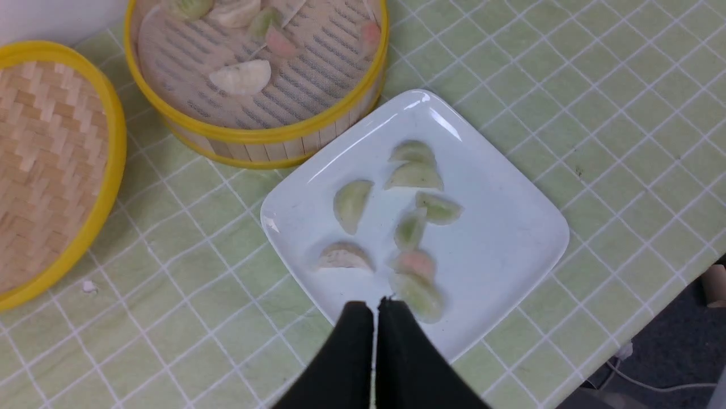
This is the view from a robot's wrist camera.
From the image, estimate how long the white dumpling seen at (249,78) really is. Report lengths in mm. 55mm.
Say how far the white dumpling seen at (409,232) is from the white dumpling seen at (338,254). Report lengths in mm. 74mm.
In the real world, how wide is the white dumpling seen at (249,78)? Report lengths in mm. 29mm.
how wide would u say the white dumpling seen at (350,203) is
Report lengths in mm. 31mm.
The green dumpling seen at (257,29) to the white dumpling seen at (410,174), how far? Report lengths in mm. 217mm.
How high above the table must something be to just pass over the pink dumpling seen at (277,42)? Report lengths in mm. 48mm.
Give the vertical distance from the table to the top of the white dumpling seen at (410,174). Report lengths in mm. 24mm.
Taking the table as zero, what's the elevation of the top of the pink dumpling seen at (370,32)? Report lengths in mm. 48mm.
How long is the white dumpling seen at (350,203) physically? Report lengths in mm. 49mm.
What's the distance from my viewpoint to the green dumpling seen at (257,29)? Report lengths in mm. 526mm.
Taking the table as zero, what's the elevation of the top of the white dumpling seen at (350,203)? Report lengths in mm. 20mm.
